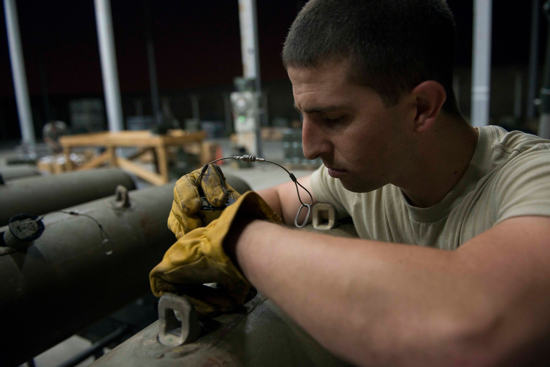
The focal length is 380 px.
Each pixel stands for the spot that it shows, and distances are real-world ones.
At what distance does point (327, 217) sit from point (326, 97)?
0.66 metres

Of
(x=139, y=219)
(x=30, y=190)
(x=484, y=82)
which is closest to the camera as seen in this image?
(x=139, y=219)

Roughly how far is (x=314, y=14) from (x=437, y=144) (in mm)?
436

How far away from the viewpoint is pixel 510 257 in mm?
576

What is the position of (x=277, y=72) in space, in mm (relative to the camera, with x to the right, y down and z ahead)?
(63, -3409, 11648)

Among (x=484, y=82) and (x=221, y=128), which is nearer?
(x=484, y=82)

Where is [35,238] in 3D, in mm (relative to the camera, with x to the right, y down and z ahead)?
(-969, 222, 1531)

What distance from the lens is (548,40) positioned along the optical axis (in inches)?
111

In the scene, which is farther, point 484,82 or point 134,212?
point 484,82

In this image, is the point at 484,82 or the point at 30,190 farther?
the point at 484,82

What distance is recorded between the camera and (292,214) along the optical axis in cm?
137

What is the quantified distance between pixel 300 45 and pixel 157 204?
151cm

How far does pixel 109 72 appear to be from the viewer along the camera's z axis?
6.77m

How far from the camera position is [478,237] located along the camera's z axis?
2.11 feet

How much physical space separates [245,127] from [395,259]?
5755 millimetres

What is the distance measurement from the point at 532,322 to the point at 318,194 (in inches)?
33.7

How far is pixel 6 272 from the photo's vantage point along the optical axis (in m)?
1.41

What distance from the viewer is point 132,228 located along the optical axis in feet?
6.28

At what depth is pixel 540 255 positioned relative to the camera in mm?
578

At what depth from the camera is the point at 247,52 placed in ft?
20.2

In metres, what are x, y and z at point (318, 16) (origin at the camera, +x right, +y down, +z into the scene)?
(0.10, -0.38, 0.87)

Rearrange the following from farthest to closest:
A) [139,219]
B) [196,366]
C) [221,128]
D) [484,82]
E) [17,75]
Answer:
[221,128] → [17,75] → [484,82] → [139,219] → [196,366]

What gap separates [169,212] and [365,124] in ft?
5.16
